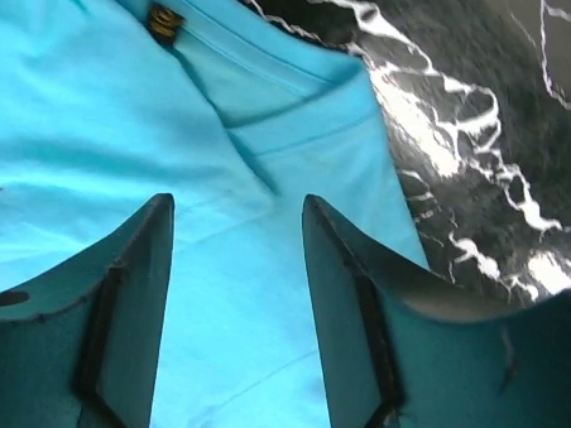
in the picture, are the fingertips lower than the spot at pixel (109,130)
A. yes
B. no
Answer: A
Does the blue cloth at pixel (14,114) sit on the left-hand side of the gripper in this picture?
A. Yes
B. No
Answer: A
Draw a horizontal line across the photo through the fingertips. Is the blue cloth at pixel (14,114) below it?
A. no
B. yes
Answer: A
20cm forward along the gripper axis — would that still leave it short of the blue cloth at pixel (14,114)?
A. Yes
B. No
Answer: B
